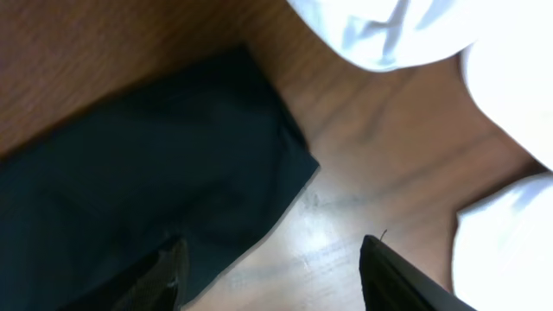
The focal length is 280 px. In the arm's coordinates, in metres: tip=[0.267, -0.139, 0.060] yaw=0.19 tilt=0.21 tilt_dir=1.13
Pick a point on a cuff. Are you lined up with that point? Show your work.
Cuff: at (173, 173)
Where the gripper would land: (258, 181)
Gap right in the image ≈ -0.049 m
Gap up in the image ≈ 0.006 m
Image right, in the arm's axes = (cos(yaw), sin(yaw)) = (cos(0.19), sin(0.19)) = (0.982, 0.189)
Image up, in the arm's axes = (-sin(yaw), cos(yaw)) = (-0.189, 0.982)
Move = gap right × image right + gap up × image up = -0.049 × (0.982, 0.189) + 0.006 × (-0.189, 0.982) = (-0.049, -0.003) m
New position = tip + move = (0.267, -0.139) + (-0.049, -0.003) = (0.218, -0.142) m
Length of the move = √((-0.049)² + (-0.003)²) = 0.049 m
Lined up (within 0.02 m)? 0.049 ≥ 0.02, so no
